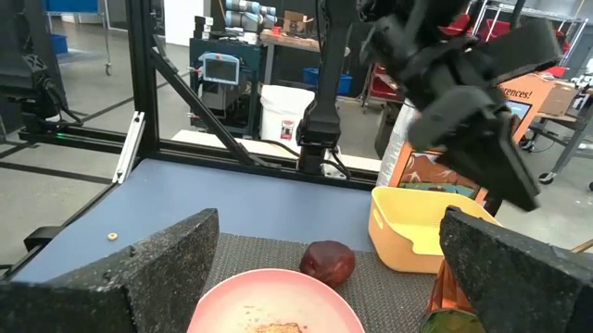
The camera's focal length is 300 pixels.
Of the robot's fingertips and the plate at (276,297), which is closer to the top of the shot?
The robot's fingertips.

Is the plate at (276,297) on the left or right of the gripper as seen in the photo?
Left.

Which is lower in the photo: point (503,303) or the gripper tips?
Point (503,303).

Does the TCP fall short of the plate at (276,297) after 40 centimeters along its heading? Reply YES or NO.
NO.

